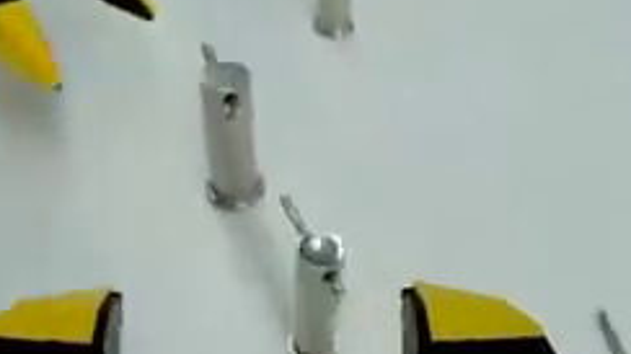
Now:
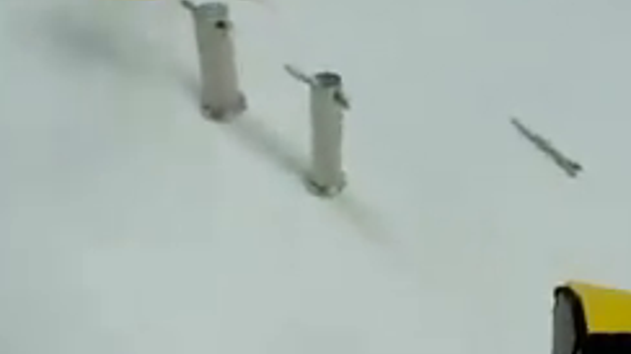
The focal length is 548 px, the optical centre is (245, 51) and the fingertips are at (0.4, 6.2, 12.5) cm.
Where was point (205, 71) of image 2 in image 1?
[210, 149]
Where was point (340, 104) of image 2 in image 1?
[333, 285]
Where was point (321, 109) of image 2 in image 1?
[309, 280]
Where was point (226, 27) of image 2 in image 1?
[237, 103]
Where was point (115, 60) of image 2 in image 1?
[141, 91]
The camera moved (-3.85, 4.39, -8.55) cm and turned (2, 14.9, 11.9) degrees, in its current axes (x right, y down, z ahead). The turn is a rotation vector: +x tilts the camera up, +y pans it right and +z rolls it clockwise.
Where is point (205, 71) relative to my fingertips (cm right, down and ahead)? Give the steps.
Match in image 1: (210, 149)
Lens distortion: small
With the camera's turn undone = (210, 149) rotated by (-2, -14.9, -11.9) degrees = (86, 195)
Shift in y = 195 - 71 = 124 px
Pixels from centre = 195 - 51 = 144 px
Depth = (focal length × move down - pixels from centre × move ahead) / shift = (548 × 4.39 - 144 × (-8.55)) / 124 = (2405.72 - (-1231.2)) / 124 = 3636.92 / 124 = 29.3 cm
Right of the camera = (x - centre x) × depth / focal length = (205 - 245) × 29.3 / 548 = -2.1 cm
Down from the camera = (y - centre y) × depth / focal length = (71 - 51) × 29.3 / 548 = 1.1 cm
From the fingertips = (right, down, depth) - fingertips = (-2.1, 1.1, 29.3) - (0.4, 6.2, 12.5) = (-2.5, -5.1, 16.8) cm
Between the fingers? no
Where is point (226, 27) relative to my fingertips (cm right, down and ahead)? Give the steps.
Match in image 1: (237, 103)
Lens distortion: small
With the camera's turn undone = (237, 103) rotated by (-2, -14.9, -11.9) degrees = (105, 140)
Shift in x = 105 - 226 = -121 px
Pixels from centre = 105 - 245 = -140 px
Depth = (focal length × move right - pixels from centre × move ahead) / shift = (548 × (-3.85) - (-140) × (-8.55)) / (-121) = (-2109.8 - 1197) / (-121) = -3306.8 / (-121) = 27.3 cm
Right of the camera = (x - centre x) × depth / focal length = (226 - 245) × 27.3 / 548 = -0.9 cm
Down from the camera = (y - centre y) × depth / focal length = (27 - 51) × 27.3 / 548 = -1.2 cm
From the fingertips = (right, down, depth) - fingertips = (-0.9, -1.2, 27.3) - (0.4, 6.2, 12.5) = (-1.3, -7.4, 14.8) cm
Between the fingers? no
